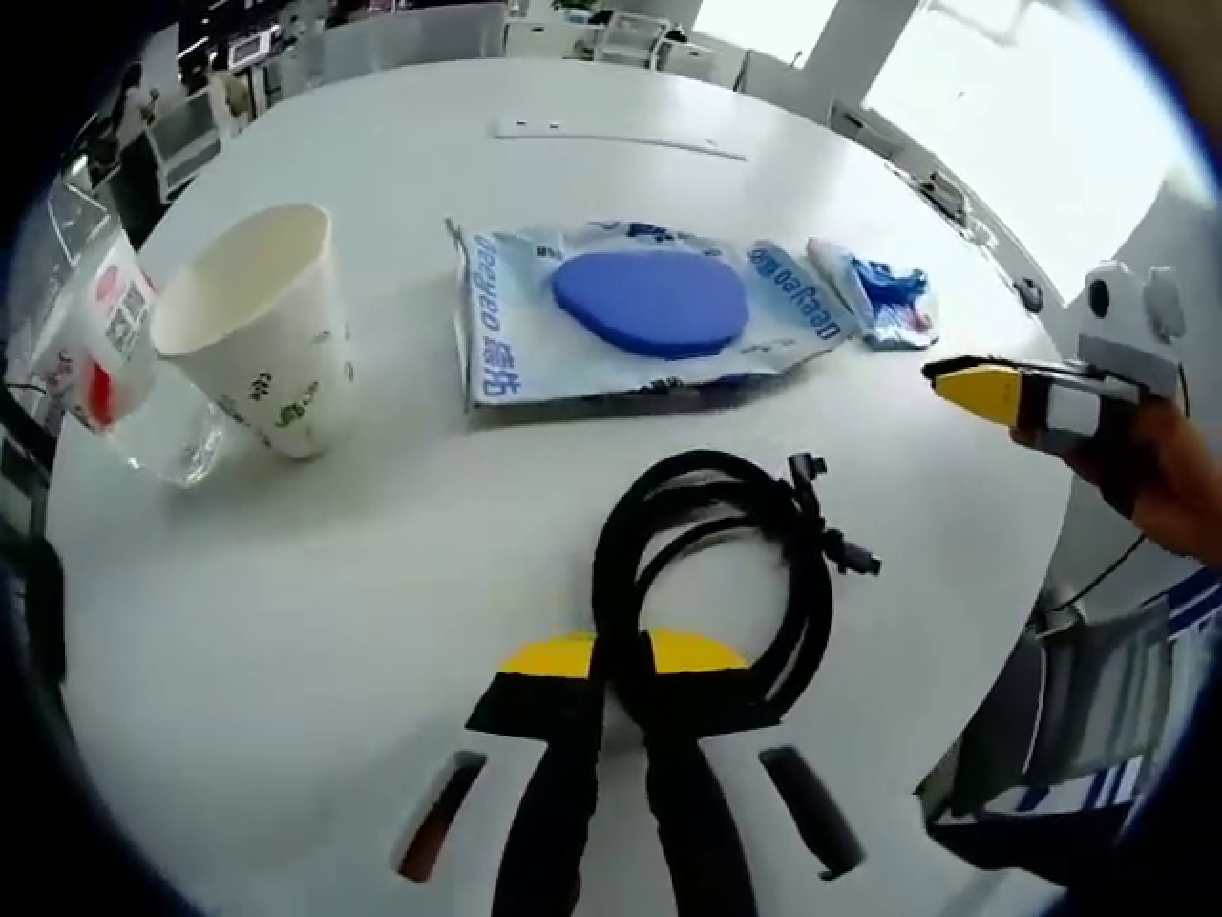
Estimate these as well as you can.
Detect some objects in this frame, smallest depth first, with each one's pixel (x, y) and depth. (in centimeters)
- small blue white packet: [516, 346]; 16.2 cm
- small blue white packet: [892, 310]; 26.7 cm

